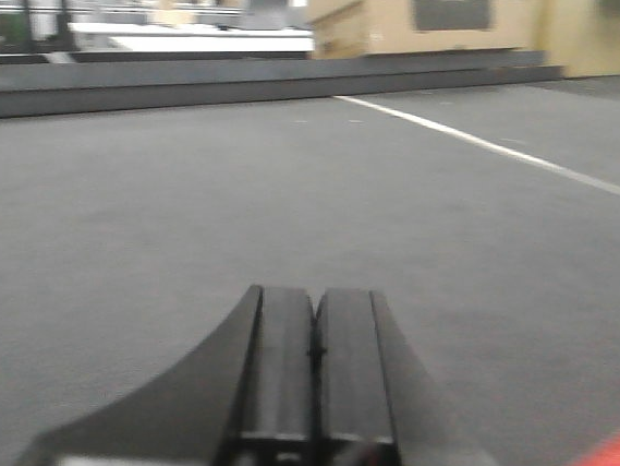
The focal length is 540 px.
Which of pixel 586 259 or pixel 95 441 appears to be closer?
pixel 95 441

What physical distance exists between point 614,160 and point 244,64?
0.667 m

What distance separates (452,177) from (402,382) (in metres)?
0.626

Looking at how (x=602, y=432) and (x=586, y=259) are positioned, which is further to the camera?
(x=586, y=259)

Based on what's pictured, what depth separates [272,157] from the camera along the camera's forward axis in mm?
742

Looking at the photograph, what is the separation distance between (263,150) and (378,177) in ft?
0.624

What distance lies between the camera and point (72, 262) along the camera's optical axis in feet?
1.475

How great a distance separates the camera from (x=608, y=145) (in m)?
0.859

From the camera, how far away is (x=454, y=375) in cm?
33.2

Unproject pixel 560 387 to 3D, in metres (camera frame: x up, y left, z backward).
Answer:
(-0.091, -0.148, -0.326)

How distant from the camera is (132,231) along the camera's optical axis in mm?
510

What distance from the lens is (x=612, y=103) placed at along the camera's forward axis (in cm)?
119.8

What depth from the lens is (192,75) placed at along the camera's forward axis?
1.004 metres

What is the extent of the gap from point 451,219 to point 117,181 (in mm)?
386

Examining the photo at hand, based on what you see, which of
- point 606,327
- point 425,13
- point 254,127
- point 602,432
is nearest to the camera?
point 602,432

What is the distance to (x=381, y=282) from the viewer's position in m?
0.435

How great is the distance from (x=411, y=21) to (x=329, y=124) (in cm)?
41.1

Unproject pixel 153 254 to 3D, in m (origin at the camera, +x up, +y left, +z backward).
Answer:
(-0.019, 0.136, -0.468)

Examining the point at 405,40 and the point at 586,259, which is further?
the point at 405,40

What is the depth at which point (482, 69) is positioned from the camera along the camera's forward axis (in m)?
1.341

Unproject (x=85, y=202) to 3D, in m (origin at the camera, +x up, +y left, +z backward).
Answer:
(0.033, 0.240, -0.574)

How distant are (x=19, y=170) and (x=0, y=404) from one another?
0.438m

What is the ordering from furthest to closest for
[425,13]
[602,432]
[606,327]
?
[425,13] → [606,327] → [602,432]
